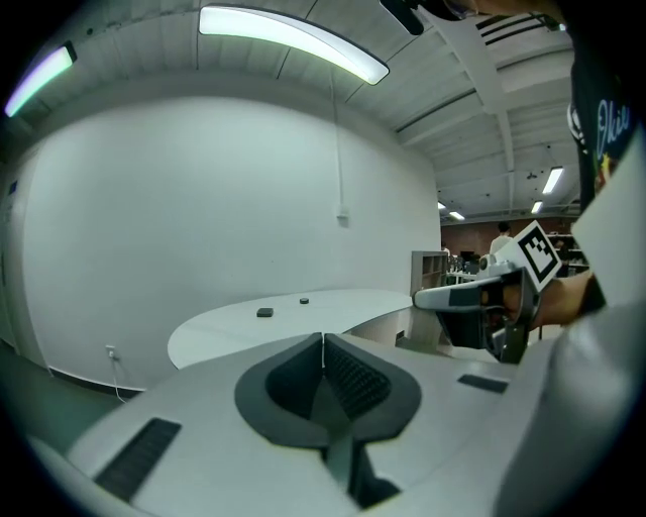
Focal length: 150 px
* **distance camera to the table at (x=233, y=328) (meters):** 0.502
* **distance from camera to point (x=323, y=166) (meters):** 1.090
